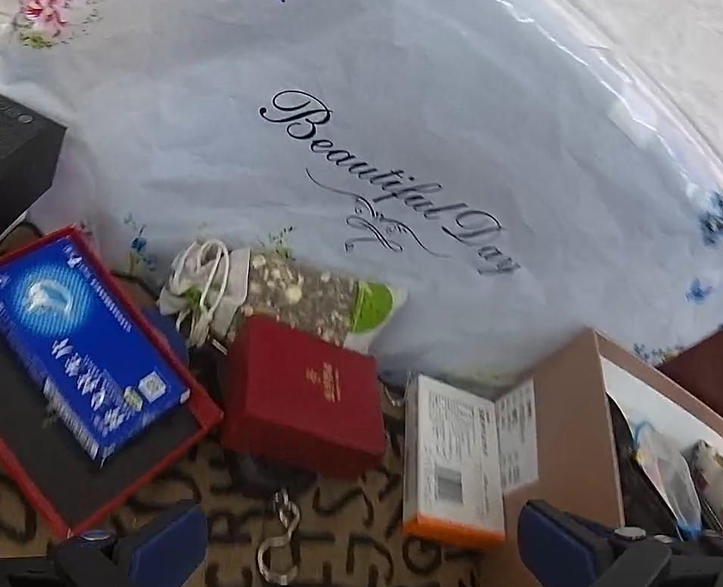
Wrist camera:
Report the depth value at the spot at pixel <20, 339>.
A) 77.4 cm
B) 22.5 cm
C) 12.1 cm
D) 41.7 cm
B) 22.5 cm

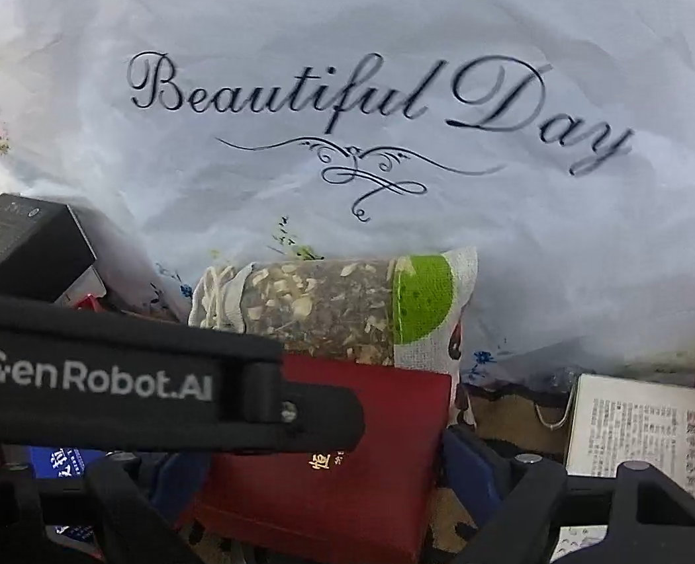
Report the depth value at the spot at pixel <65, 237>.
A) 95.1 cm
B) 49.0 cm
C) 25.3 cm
C) 25.3 cm

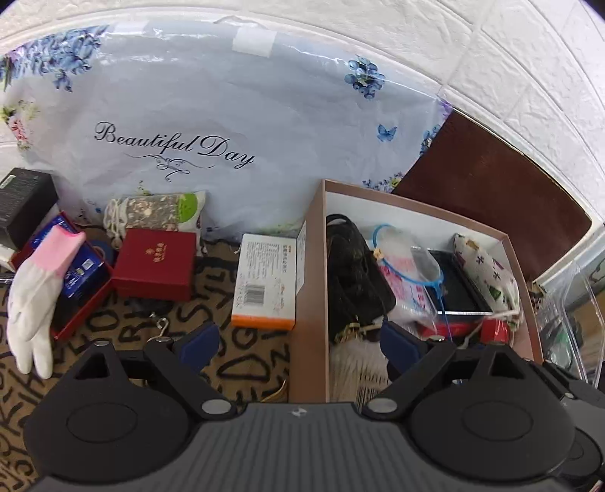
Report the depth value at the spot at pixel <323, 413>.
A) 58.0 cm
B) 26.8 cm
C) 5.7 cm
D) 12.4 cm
C) 5.7 cm

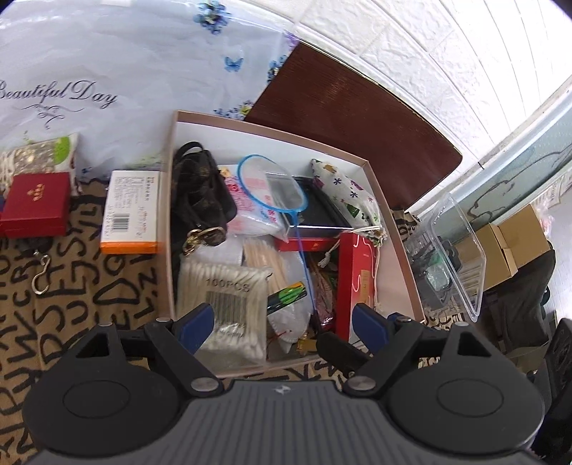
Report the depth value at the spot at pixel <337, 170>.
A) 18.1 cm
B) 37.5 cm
B) 37.5 cm

